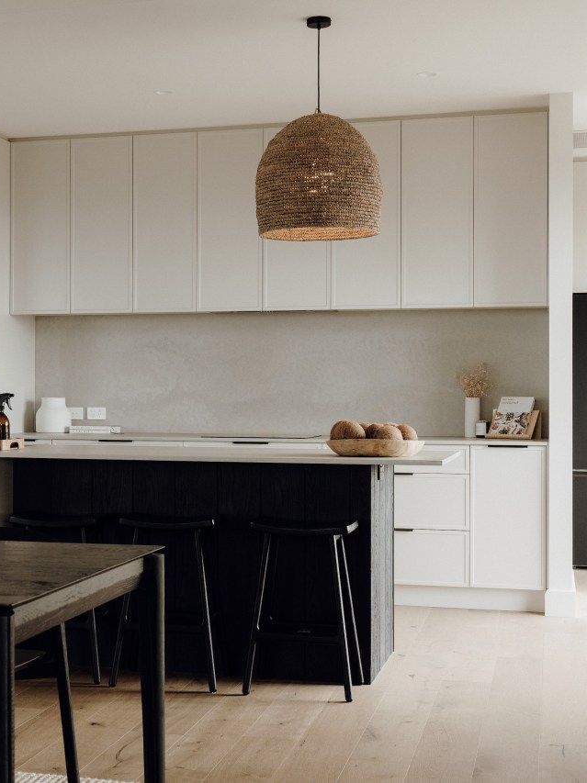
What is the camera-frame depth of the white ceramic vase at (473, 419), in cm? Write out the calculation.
Opposite edges: (472, 396), (471, 438)
True size across the line of sight ≈ 22.7 cm
Size in pixels = √((472 − 471)² + (438 − 396)²) = 42 px
Focal length ≈ 1140 px
Distance from the camera = focal length × true size ÷ size in pixels = 1140 × 22.7 ÷ 42 = 616.1 cm
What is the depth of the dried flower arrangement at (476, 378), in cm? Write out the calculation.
Opposite edges: (458, 384), (489, 372)
True size across the line of sight ≈ 18.6 cm
Size in pixels = √((489 − 458)² + (384 − 372)²) = 33 px
Distance from the camera = focal length × true size ÷ size in pixels = 1140 × 18.6 ÷ 33 = 642.5 cm
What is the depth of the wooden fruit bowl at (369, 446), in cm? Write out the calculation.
Opposite edges: (326, 445), (423, 445)
True size across the line of sight ≈ 35.8 cm
Size in pixels = 423 − 326 = 97 px
Distance from the camera = focal length × true size ÷ size in pixels = 1140 × 35.8 ÷ 97 = 420.7 cm
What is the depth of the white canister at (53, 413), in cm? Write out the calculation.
Opposite edges: (53, 397), (53, 433)
True size across the line of sight ≈ 21.9 cm
Size in pixels = 433 − 397 = 36 px
Distance from the camera = focal length × true size ÷ size in pixels = 1140 × 21.9 ÷ 36 = 693.5 cm
